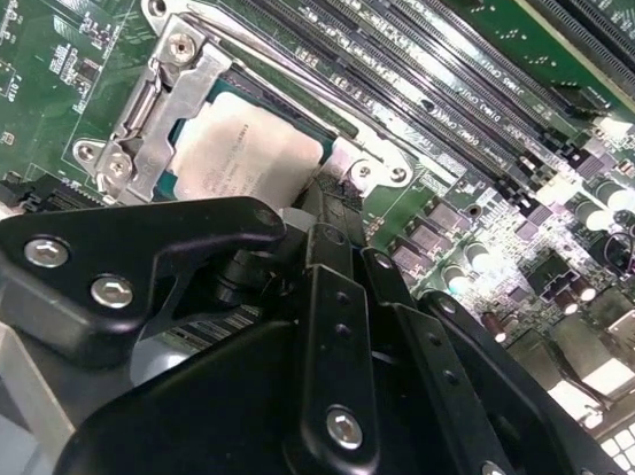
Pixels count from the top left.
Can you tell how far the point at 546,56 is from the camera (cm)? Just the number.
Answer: 12.1
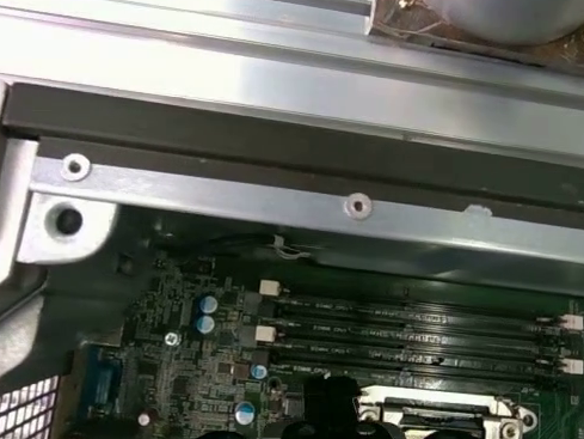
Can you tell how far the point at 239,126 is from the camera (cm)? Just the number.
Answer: 8.5
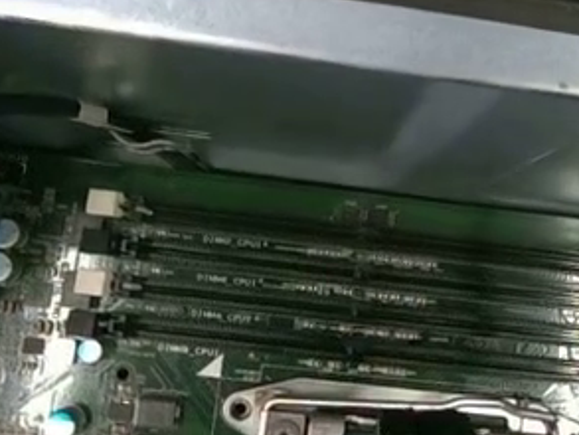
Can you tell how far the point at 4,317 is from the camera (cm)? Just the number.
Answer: 22.0
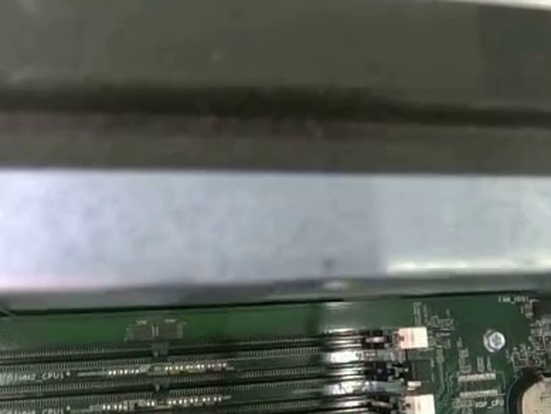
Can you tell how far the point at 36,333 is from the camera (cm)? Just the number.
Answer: 16.3
